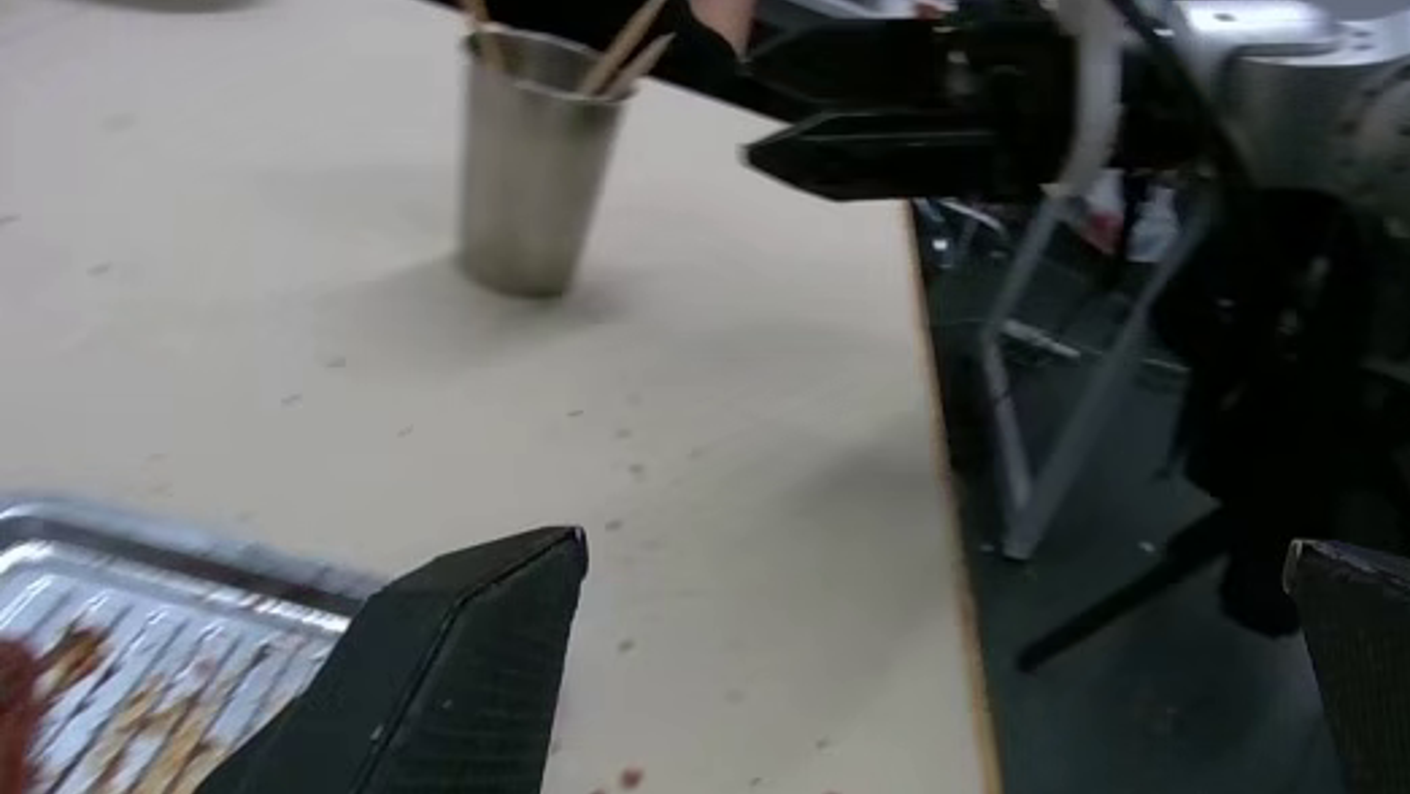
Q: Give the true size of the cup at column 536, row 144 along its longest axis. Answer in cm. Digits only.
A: 10.1
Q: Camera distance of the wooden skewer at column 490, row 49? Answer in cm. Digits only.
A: 38.4
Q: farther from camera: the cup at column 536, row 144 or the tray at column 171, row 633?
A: cup
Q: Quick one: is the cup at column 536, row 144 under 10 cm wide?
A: yes
